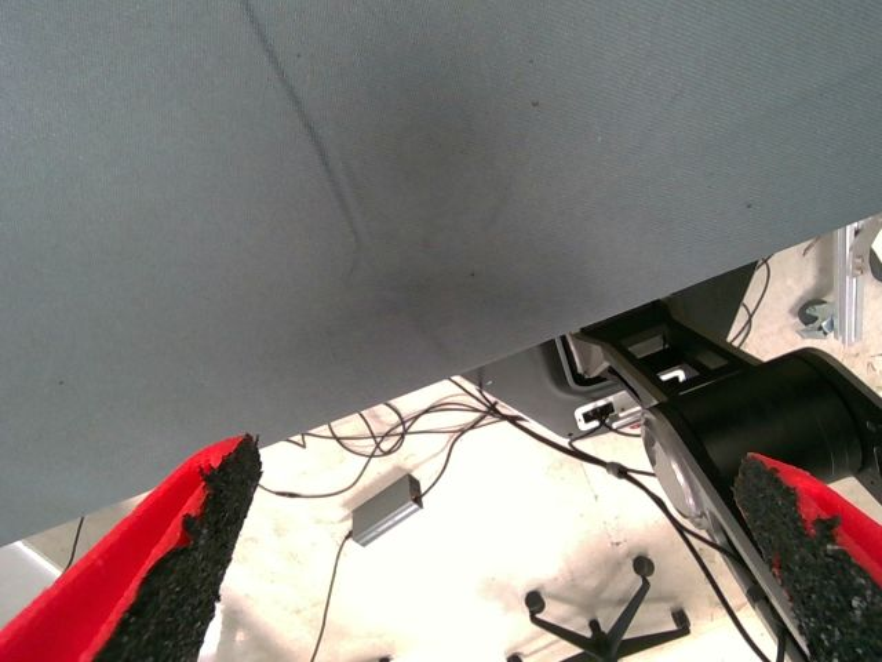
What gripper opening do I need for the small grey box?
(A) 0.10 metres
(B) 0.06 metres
A
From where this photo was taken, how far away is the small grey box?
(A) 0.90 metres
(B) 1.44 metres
B
